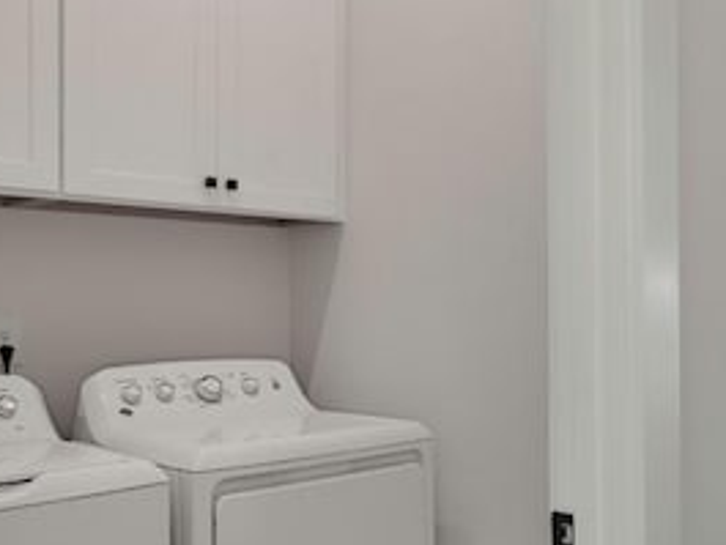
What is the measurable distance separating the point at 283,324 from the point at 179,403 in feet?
2.01

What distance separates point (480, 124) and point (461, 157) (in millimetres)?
104

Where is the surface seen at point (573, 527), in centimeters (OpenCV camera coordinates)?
(27, 32, 107)

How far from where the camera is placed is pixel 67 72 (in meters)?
2.26

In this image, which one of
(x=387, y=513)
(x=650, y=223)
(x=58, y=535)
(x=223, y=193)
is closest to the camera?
(x=650, y=223)

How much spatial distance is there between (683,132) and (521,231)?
40.7 inches

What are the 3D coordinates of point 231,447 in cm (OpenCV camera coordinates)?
(-26, 37, 192)

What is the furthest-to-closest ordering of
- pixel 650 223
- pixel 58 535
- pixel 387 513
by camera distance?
pixel 387 513 > pixel 58 535 > pixel 650 223

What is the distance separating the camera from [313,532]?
1978 mm

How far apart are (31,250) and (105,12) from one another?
2.15 ft

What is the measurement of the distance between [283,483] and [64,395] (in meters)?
0.86

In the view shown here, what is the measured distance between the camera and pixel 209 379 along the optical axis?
8.23 feet

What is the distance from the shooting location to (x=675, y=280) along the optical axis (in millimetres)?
1095

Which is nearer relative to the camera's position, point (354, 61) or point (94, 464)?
point (94, 464)

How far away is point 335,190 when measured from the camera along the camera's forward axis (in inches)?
106

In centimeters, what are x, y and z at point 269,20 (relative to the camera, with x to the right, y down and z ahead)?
(-24, -71, 259)

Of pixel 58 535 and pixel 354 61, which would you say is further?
pixel 354 61

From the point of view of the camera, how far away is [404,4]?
255 cm

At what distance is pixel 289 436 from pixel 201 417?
43cm

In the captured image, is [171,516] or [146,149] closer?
[171,516]

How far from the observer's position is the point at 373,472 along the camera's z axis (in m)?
2.09

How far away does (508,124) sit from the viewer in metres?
2.24

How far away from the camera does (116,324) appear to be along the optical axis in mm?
2644
